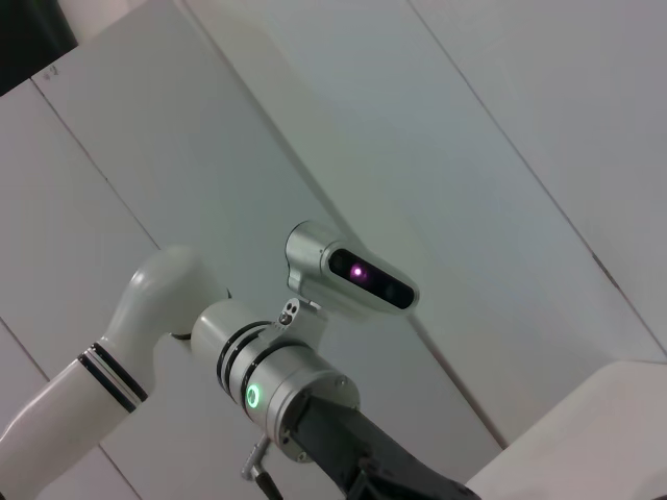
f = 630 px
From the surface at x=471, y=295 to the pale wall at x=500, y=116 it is 447 mm.
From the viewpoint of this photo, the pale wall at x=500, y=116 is 682 mm away.
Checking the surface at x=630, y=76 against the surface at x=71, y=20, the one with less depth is the surface at x=630, y=76.
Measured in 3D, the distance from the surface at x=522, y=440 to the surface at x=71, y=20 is 2808 mm.
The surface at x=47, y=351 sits 1430 mm from the camera.
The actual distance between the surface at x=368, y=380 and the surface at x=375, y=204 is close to 502 mm.
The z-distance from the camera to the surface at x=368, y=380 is 1495 mm.
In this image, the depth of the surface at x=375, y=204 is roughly 1184 mm.
